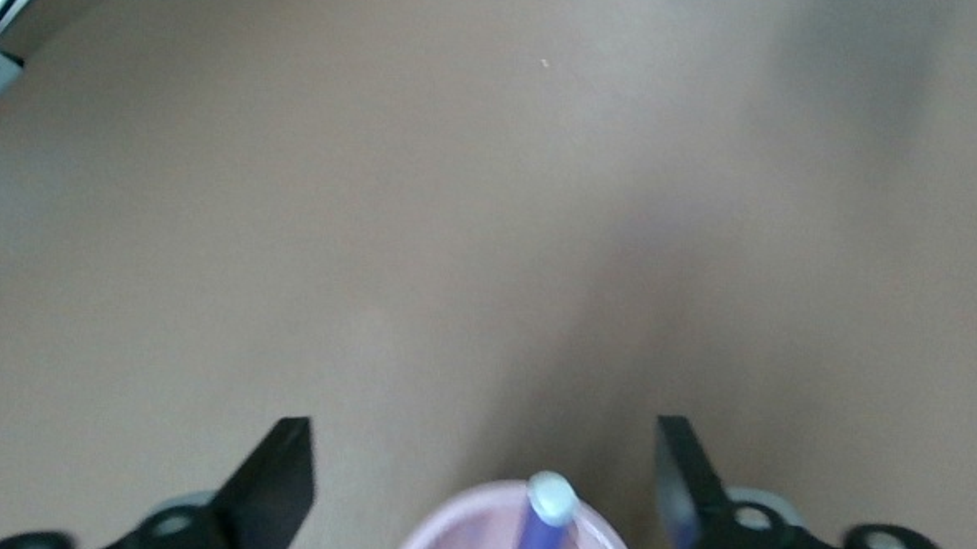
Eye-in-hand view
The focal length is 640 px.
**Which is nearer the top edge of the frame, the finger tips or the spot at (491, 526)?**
The finger tips

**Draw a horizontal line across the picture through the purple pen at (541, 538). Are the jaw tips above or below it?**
Above

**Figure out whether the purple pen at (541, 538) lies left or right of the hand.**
Right

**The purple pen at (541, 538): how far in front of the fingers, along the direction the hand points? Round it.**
3 centimetres

